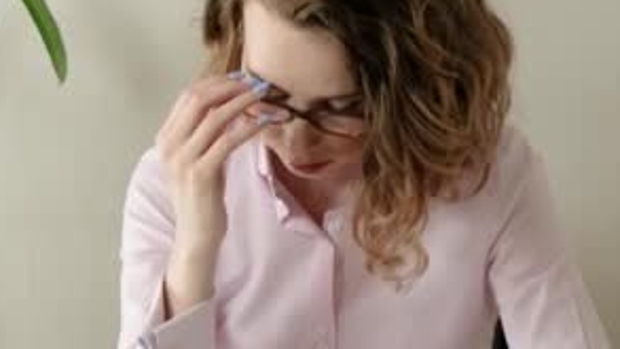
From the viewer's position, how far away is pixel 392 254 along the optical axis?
52.4 inches

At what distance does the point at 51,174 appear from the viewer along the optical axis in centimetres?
195

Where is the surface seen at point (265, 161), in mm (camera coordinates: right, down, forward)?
(-49, -14, 1360)

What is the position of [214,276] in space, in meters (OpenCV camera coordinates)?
(-0.10, 0.11, 1.30)

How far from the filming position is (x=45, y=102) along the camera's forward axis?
193cm

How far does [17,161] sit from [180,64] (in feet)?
1.02

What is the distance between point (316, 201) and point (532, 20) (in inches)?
22.1

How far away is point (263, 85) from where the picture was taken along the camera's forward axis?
1.19 m

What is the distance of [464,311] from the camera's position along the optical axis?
1.37m

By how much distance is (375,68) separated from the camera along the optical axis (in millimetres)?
1180

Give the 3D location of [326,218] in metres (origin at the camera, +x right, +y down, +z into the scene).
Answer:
(0.02, 0.05, 1.36)

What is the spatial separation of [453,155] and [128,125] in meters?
0.78

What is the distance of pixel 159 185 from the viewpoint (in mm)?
1367

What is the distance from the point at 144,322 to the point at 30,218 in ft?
2.56

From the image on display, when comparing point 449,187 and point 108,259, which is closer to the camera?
point 449,187

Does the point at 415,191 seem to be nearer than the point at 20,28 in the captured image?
Yes

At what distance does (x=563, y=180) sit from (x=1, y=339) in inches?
36.8

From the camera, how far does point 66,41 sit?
1.91 meters

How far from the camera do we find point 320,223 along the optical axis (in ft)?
4.53

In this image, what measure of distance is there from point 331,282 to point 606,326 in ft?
2.26
